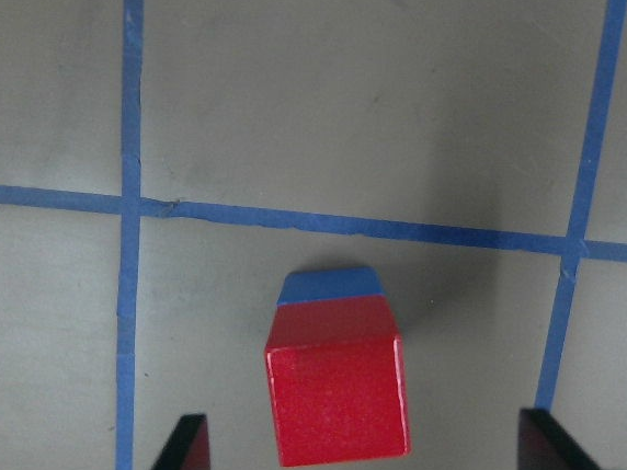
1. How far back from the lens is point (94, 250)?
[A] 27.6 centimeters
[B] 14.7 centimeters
A
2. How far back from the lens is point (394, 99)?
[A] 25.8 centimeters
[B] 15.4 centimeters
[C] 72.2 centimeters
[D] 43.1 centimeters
A
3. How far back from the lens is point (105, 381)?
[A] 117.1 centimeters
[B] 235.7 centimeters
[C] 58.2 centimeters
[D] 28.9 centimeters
D
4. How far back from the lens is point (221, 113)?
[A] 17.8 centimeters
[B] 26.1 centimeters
B
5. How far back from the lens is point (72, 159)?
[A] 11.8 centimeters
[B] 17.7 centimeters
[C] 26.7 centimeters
C
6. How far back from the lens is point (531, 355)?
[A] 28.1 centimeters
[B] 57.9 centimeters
A
